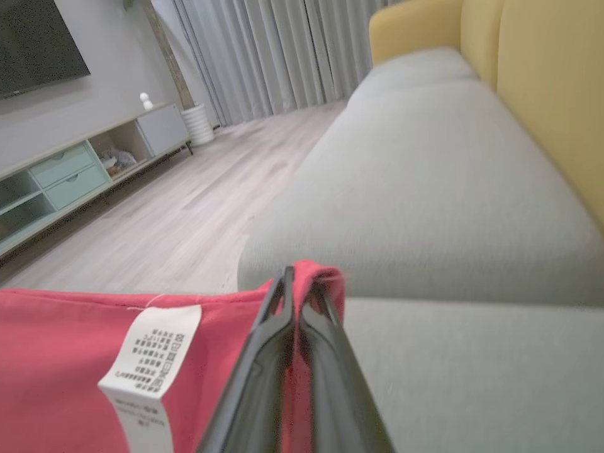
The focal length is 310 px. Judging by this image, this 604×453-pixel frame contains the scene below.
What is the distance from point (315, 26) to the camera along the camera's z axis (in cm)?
315.8

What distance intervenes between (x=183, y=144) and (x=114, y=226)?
1279 mm

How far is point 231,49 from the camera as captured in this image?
3.48m

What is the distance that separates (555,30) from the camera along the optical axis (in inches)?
24.21

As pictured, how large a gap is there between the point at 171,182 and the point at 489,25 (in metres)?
2.12

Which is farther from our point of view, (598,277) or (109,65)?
(109,65)

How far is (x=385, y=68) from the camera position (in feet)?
6.19

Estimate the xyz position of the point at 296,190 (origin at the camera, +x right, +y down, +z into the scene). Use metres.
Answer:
(-0.013, -0.078, 0.684)

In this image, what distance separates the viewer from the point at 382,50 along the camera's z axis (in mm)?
2360

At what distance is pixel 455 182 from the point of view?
0.52m

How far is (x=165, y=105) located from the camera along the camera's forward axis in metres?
2.73

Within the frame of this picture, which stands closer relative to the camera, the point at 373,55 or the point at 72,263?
the point at 72,263

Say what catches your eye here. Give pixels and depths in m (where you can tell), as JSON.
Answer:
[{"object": "garment", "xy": [16, 352]}, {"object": "grey seat cushions", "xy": [426, 189], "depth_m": 0.528}, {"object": "low TV cabinet", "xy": [48, 182], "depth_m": 1.831}]

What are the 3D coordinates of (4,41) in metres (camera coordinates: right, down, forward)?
(-1.807, -1.130, 1.833)

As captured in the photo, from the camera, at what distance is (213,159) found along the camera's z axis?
8.794 feet

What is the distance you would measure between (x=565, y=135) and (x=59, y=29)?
2975mm

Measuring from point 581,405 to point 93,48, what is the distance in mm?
3316

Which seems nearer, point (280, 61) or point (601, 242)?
point (601, 242)
